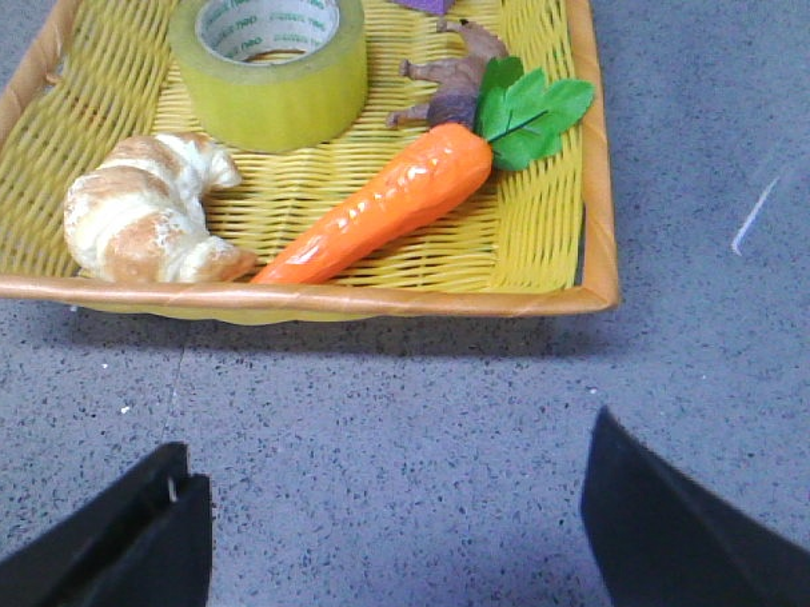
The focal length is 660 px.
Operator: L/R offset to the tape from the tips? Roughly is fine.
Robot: 3 inches left
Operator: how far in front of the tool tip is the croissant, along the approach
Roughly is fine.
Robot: 7 inches
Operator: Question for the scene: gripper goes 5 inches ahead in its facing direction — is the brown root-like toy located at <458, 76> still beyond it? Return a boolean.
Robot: true
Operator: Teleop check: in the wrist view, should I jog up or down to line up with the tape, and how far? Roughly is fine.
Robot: 2 inches up
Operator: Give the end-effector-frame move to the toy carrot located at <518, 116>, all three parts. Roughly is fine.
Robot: 3 inches right, 2 inches up, 10 inches forward
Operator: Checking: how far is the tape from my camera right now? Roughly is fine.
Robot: 14 inches
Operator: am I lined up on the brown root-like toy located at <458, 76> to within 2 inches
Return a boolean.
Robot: false
